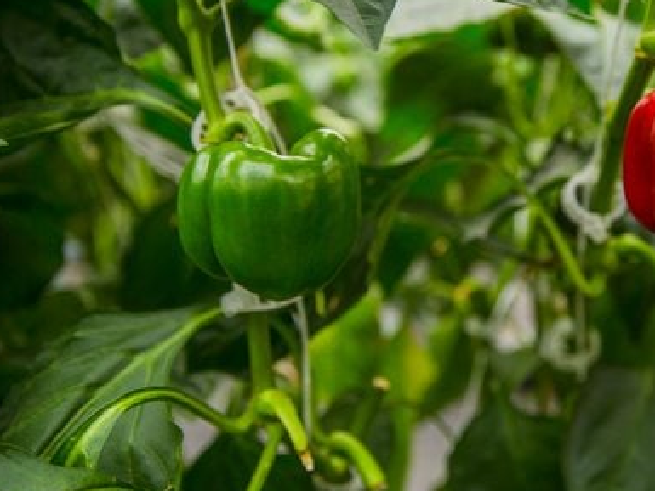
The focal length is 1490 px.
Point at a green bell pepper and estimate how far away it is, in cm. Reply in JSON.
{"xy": [271, 213], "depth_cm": 62.8}
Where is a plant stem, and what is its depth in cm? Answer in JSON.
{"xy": [256, 483], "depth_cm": 65.5}
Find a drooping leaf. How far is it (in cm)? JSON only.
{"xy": [101, 383], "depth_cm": 67.8}
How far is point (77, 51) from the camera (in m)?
0.74
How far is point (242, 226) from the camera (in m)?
0.63
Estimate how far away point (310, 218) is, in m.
0.64
